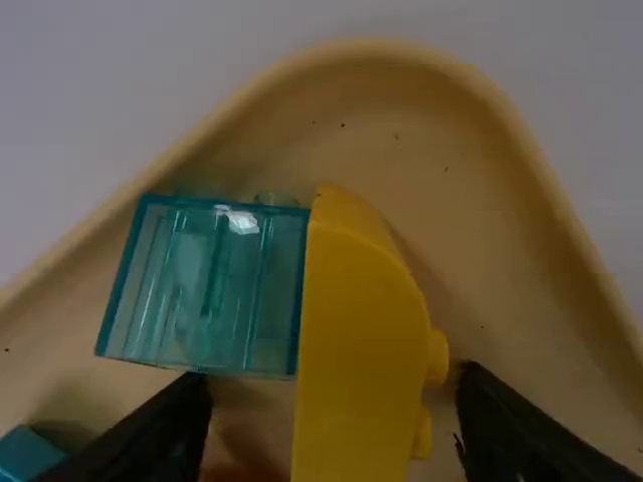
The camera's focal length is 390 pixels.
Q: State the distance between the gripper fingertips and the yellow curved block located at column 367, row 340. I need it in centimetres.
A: 3.7 centimetres
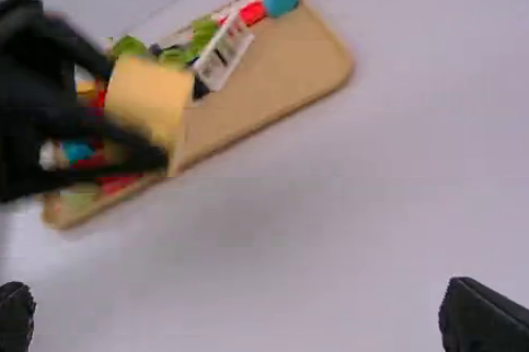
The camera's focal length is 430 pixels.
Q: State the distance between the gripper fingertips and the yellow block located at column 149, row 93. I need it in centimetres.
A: 10.5 centimetres
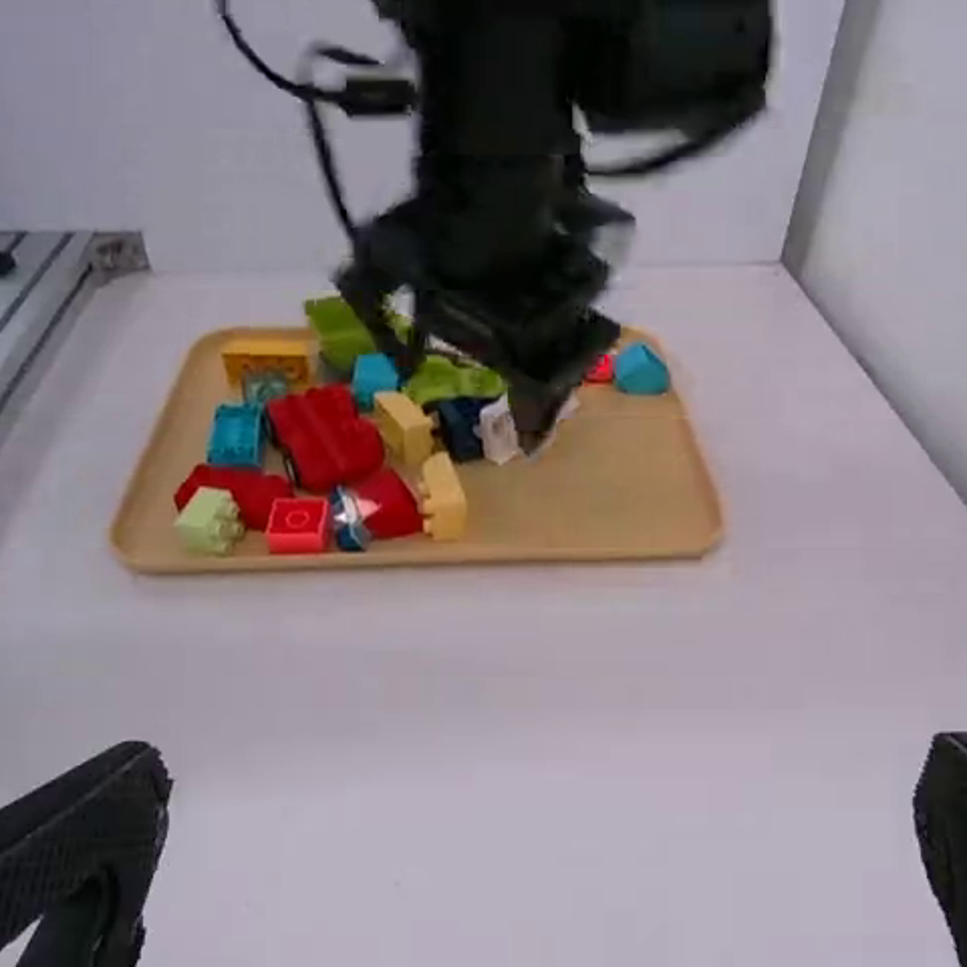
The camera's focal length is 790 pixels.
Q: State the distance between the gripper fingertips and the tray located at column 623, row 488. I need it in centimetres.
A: 44.8 centimetres
